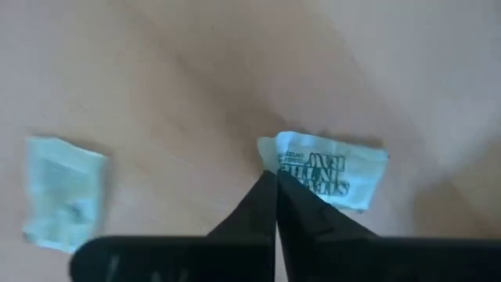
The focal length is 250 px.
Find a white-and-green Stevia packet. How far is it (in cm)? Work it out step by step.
Pixel: (65, 173)
Opposite edges: (27, 192), (102, 198)
Size in pixels = sqrt((102 - 27)**2 + (198 - 192)**2) = 75 px
Physical size ~ 3.6 cm
Distance = focal length * physical size / size in pixels = 250 * 3.6 / 75 = 12.0 cm
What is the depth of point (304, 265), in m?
0.067
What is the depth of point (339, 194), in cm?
10.8
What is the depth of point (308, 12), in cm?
8.6
